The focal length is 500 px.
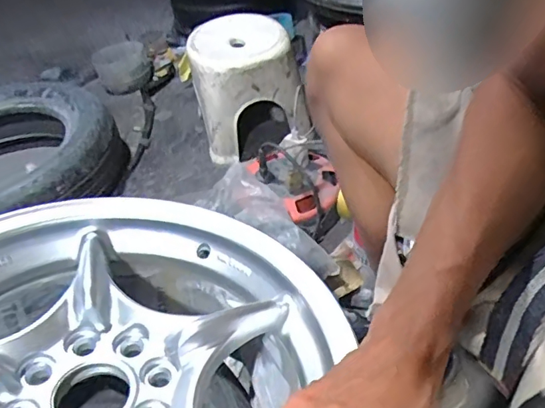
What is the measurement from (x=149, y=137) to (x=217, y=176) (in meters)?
0.23

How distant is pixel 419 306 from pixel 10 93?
1161 millimetres

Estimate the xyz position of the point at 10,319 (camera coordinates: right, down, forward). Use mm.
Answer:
(-259, 115, 510)

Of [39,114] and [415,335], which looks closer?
[415,335]

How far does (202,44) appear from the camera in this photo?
1.12 m

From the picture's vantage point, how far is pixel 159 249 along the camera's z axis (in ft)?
1.74

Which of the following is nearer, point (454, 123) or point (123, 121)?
point (454, 123)

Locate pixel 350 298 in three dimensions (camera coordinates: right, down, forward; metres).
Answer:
(0.129, 0.156, 0.818)

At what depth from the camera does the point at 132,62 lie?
4.694ft

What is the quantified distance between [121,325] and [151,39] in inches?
52.13

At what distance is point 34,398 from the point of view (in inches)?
14.89

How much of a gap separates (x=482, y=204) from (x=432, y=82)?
0.639 feet

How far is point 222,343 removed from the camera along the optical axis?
417mm

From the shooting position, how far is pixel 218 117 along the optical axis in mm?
1080

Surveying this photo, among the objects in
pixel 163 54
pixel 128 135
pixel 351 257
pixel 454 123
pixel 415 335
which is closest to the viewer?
pixel 415 335

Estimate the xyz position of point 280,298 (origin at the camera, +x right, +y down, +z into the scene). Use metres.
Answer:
(0.008, 0.091, 0.479)

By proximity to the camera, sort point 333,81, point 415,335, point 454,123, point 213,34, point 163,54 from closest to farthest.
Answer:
point 415,335 < point 454,123 < point 333,81 < point 213,34 < point 163,54

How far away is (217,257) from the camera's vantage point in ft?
1.71

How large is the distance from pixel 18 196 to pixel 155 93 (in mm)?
574

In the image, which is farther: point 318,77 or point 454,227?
point 318,77

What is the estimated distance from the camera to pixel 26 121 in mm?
1212

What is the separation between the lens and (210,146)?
1158 millimetres

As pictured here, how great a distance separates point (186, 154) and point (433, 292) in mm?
944
